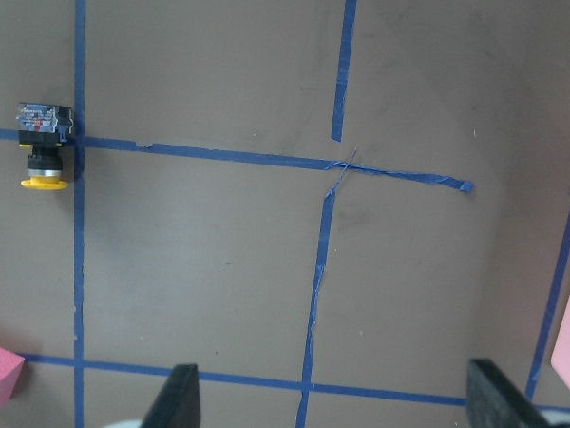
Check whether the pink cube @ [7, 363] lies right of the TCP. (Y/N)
N
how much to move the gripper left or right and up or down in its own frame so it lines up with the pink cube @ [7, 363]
31 cm to the left, 13 cm down
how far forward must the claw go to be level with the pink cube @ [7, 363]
28 cm
